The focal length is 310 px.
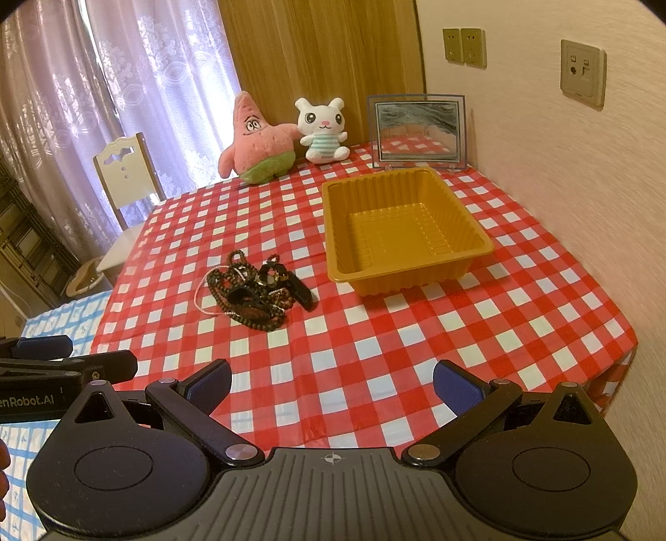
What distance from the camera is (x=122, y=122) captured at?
1.211 metres

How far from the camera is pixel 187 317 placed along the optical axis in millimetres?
447

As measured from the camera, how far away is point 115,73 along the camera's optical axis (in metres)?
1.026

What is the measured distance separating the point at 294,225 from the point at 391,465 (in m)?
0.552

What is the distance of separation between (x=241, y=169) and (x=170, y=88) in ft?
3.561

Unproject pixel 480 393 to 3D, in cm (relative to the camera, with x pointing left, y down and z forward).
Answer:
(-4.8, 3.5, 8.8)

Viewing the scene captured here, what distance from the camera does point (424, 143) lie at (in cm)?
61.2

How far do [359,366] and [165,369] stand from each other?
26.9 centimetres

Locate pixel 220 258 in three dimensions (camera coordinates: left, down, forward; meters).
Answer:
(0.206, -0.051, 0.545)

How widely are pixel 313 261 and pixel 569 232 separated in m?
0.428

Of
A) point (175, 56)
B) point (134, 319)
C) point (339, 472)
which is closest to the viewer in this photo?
point (339, 472)

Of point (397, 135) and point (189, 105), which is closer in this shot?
point (397, 135)

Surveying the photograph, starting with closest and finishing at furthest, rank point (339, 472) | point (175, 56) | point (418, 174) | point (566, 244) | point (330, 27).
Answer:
point (339, 472)
point (566, 244)
point (418, 174)
point (330, 27)
point (175, 56)

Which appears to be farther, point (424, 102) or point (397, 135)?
point (397, 135)

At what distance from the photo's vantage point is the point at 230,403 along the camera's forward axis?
331 mm

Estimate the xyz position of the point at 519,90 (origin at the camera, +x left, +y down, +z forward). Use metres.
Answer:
(-0.327, -0.341, 0.384)

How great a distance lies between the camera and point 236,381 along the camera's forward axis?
1.158 ft

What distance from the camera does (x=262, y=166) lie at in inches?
27.38

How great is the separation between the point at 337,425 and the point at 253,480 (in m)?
0.269

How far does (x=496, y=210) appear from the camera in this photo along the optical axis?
50.1 centimetres

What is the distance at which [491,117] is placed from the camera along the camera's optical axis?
50.2 cm

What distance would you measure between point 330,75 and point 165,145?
46.28 inches

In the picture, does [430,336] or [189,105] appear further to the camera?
[189,105]
